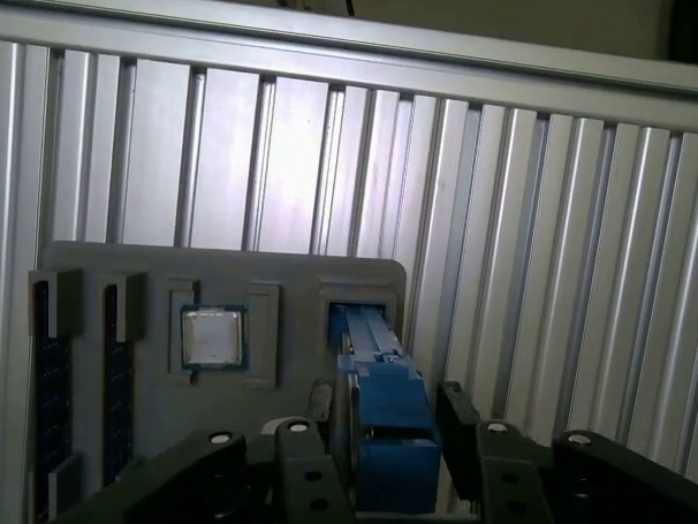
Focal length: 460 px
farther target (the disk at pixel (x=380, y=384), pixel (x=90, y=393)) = Pixel (x=90, y=393).
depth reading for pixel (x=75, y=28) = 25.2 centimetres.
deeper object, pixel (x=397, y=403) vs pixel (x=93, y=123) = Pixel (x=93, y=123).
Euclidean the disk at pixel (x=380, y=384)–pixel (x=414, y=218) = 15.2 centimetres.
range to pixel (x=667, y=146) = 26.3 centimetres.
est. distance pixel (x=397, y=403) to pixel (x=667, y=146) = 24.9 centimetres.
